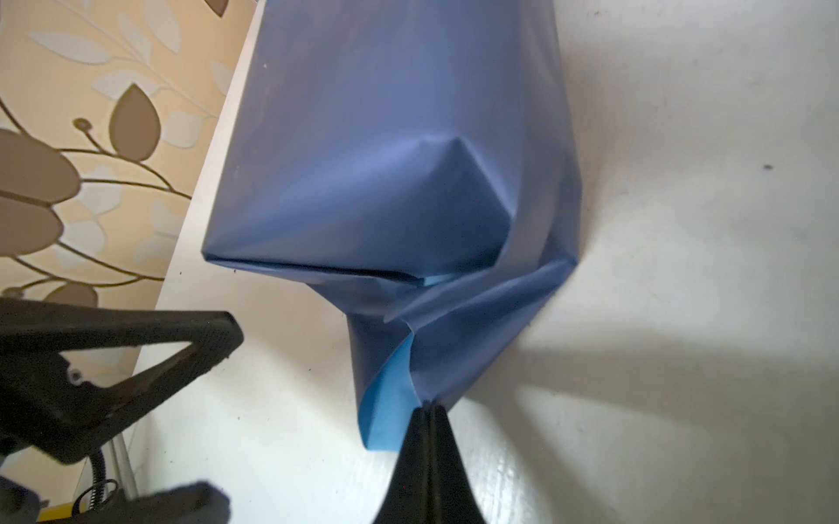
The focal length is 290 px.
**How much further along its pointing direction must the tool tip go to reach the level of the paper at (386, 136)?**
approx. 6 millimeters

